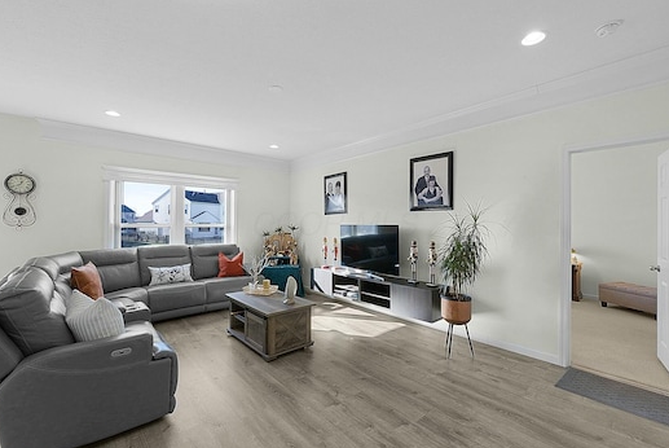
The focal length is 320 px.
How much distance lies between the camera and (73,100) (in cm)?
334

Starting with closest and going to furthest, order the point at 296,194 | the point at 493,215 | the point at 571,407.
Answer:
1. the point at 571,407
2. the point at 493,215
3. the point at 296,194

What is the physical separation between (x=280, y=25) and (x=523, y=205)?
2.73 m

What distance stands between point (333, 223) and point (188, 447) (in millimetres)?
3995

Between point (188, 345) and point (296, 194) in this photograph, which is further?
point (296, 194)

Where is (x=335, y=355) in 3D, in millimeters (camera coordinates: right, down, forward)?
(13, 1288, 3123)

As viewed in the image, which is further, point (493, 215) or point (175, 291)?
point (175, 291)

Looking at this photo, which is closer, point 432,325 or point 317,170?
point 432,325

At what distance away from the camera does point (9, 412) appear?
1.63 metres

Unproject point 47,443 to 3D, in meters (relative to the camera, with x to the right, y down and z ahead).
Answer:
(-1.54, 1.18, 1.71)

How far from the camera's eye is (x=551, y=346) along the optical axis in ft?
9.77

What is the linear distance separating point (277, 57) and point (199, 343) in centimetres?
290

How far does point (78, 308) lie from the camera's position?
2.14m

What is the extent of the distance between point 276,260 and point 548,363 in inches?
163

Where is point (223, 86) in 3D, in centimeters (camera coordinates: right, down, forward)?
(-104, -129, 297)

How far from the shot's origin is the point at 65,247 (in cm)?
426

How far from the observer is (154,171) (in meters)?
4.94

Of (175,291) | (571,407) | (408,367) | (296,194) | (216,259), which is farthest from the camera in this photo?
(296,194)

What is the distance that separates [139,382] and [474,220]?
331cm

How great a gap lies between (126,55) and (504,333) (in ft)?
13.9

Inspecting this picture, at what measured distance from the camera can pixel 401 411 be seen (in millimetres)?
2221

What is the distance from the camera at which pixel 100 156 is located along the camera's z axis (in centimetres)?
449

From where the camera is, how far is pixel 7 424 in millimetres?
1631
